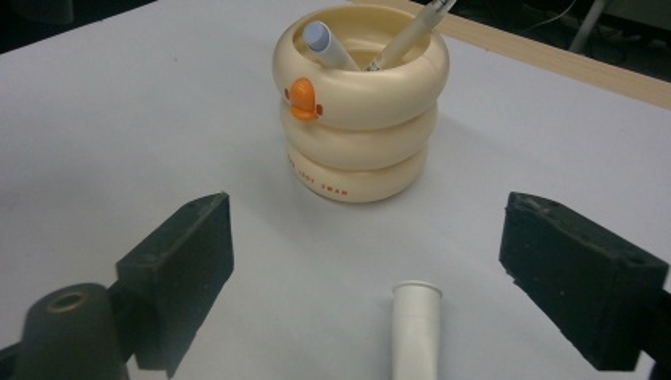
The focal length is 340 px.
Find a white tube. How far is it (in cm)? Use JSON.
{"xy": [415, 325], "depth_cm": 16.1}
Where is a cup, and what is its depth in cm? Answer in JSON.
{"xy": [360, 119], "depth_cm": 17.5}
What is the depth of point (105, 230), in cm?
22.9
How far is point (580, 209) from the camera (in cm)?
23.0
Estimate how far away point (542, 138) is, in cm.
27.5
